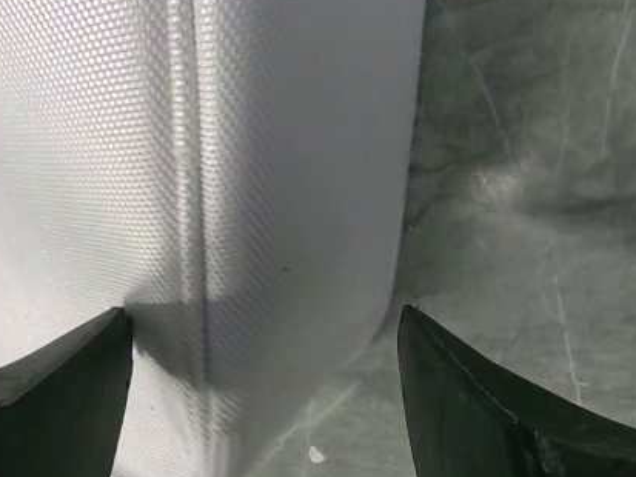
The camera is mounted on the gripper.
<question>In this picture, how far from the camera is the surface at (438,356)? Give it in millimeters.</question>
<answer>about 110 mm</answer>
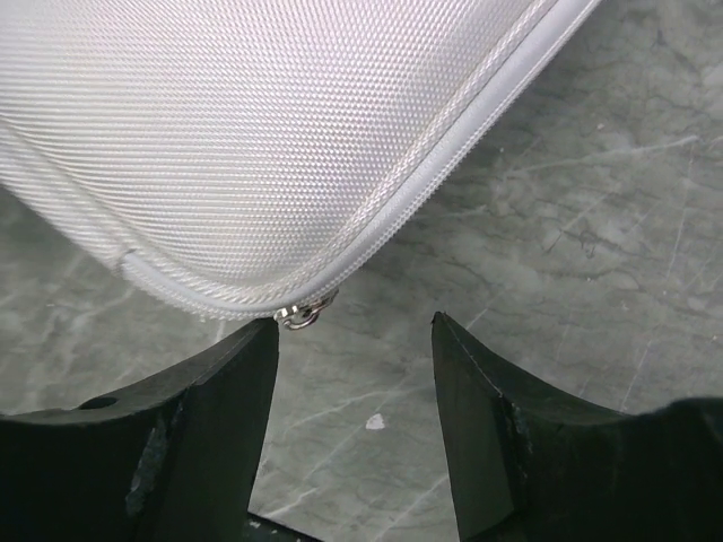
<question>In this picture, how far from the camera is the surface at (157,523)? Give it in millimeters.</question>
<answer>about 71 mm</answer>
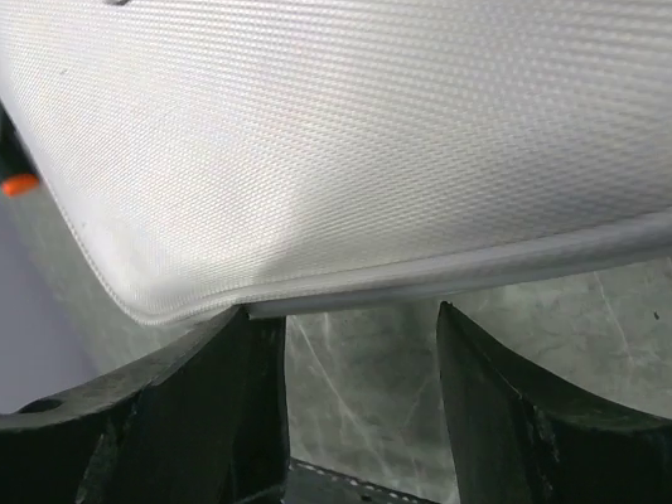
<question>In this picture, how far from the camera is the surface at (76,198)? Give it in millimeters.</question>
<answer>about 188 mm</answer>
